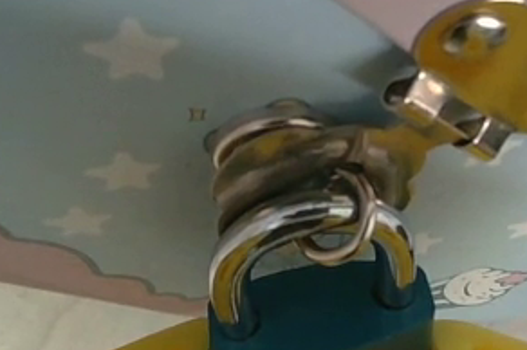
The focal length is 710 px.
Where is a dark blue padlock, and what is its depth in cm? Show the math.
Pixel: (320, 349)
Endpoints: (210, 322), (430, 322)
Size in the image = 430 − 210 = 220 px
Physical size ≈ 2.4 cm
Depth = focal length × physical size / size in the image = 710 × 2.4 / 220 = 7.7 cm
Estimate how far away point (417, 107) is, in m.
0.070
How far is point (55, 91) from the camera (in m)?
0.070
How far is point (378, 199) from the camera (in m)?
0.075
